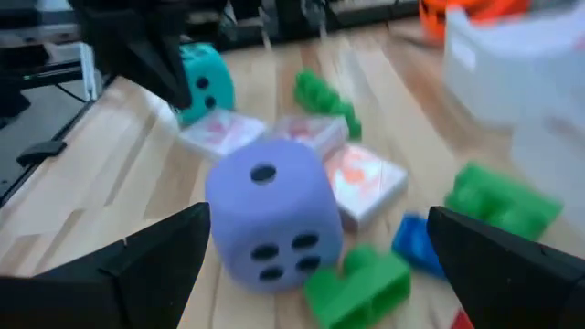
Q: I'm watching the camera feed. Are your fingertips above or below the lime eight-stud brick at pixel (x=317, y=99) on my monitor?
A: below
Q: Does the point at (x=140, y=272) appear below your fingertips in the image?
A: yes
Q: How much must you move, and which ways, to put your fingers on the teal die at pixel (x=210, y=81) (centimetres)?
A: 11.4 cm to the left, then 2.4 cm up, then 28.9 cm forward
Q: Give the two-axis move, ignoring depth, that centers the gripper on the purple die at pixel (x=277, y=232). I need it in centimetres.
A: 2.0 cm to the left, then 4.0 cm down
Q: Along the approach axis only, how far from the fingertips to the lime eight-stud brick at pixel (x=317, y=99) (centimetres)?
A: approximately 25.1 cm
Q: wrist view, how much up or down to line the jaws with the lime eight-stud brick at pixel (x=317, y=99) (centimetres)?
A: 0.8 cm up
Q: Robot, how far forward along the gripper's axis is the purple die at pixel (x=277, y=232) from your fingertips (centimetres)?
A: approximately 5.1 cm
